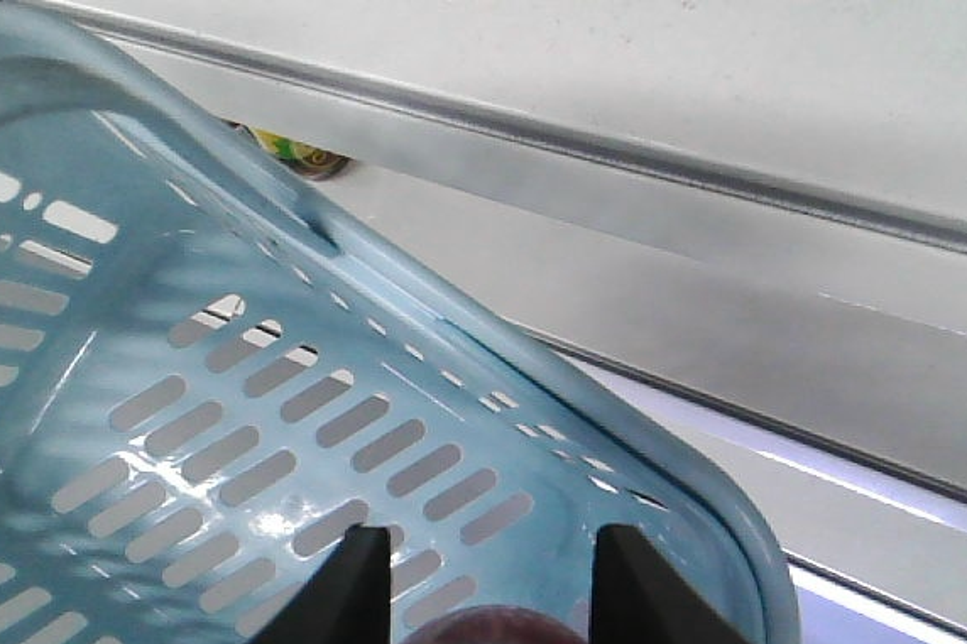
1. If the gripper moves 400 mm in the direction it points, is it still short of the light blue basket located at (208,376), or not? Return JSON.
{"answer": false}
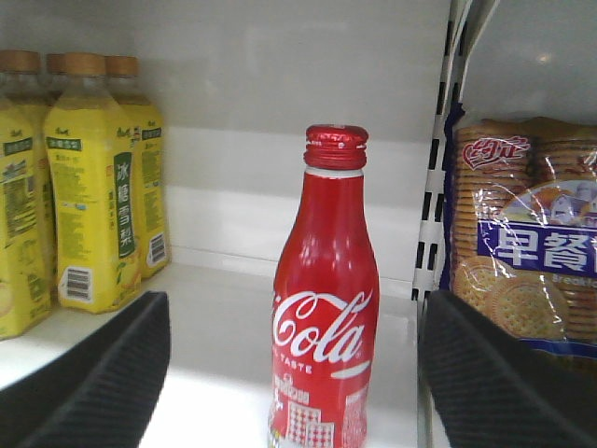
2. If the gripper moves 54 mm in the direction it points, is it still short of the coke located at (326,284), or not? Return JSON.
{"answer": true}
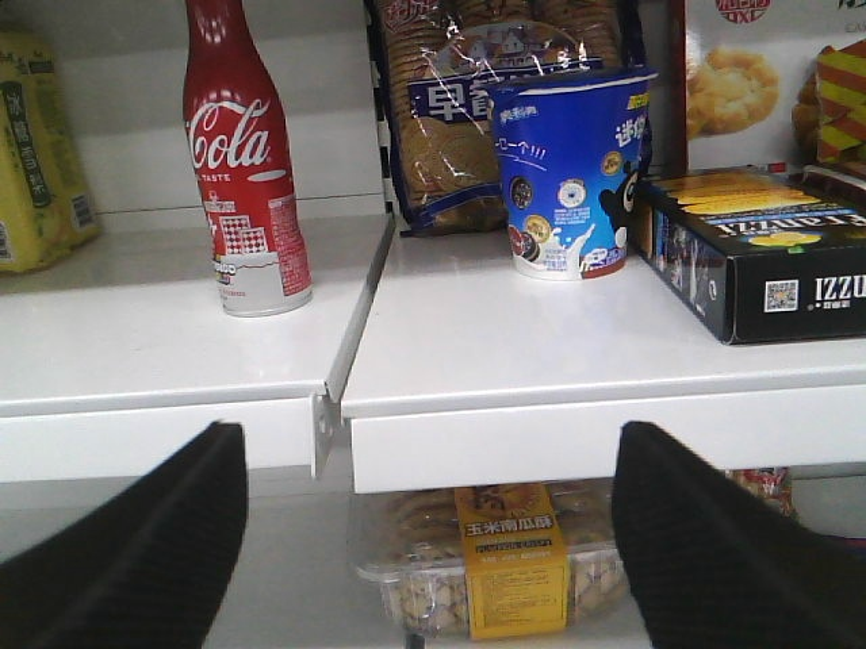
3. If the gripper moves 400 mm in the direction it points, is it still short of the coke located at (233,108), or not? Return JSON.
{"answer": false}
